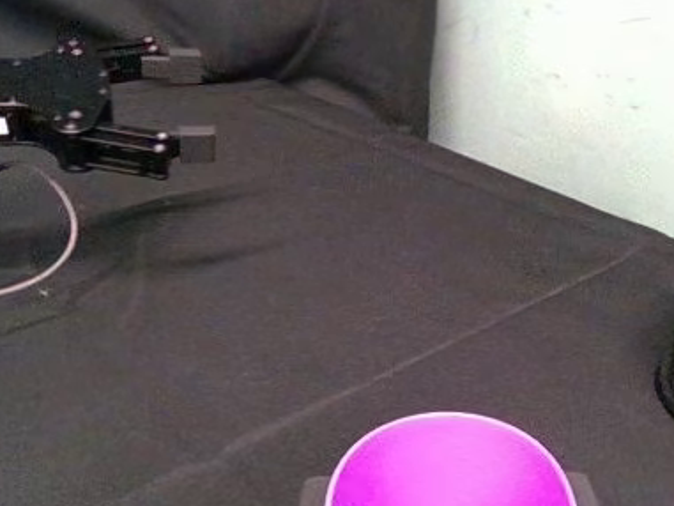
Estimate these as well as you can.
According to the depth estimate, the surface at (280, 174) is 58.1 centimetres from the camera.
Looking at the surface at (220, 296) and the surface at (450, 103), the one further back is the surface at (450, 103).
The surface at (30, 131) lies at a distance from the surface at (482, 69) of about 71.1 centimetres.
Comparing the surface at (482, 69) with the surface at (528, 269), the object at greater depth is the surface at (482, 69).
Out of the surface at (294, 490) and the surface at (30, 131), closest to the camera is the surface at (294, 490).
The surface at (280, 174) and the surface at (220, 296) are 19.8 centimetres apart.
